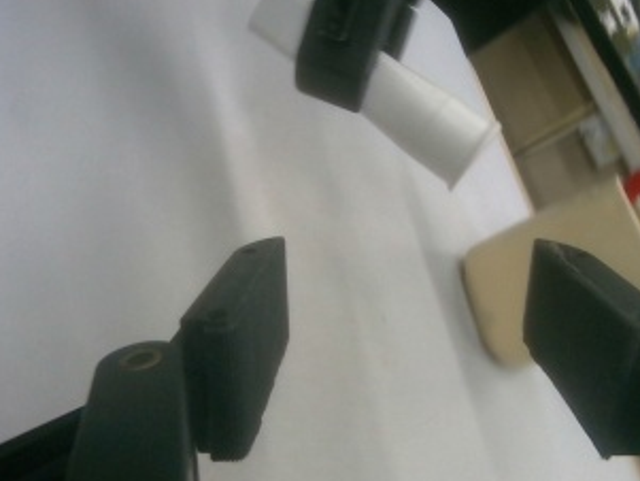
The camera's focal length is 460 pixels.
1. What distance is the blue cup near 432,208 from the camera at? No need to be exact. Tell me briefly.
I can't answer that: there isn't a blue cup in the photo.
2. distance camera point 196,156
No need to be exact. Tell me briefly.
The distance from the camera to point 196,156 is 19 centimetres.
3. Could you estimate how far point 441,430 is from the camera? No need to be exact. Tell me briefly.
The z-distance from the camera to point 441,430 is 22 centimetres.
